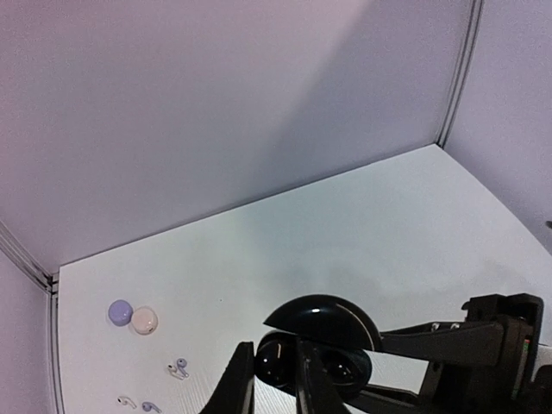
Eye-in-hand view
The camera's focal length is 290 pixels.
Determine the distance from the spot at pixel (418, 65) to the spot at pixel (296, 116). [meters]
0.353
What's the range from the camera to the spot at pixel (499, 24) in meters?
0.498
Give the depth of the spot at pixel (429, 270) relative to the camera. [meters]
0.526
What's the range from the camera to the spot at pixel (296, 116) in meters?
0.573
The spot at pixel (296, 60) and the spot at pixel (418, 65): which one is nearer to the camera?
spot at pixel (296, 60)
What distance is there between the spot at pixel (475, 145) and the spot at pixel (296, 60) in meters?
0.623
